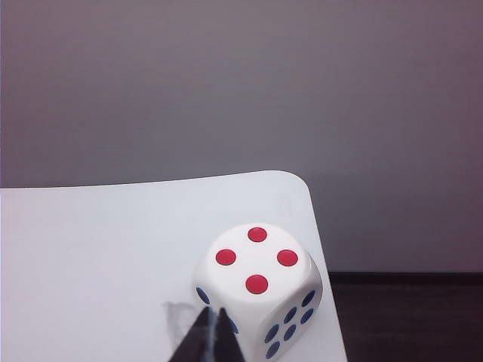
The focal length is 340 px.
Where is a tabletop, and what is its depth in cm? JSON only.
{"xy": [99, 256], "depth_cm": 38.6}
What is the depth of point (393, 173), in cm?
87.3
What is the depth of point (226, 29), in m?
0.67
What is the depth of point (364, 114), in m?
0.77
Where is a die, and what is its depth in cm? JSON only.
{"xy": [258, 289], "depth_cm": 24.5}
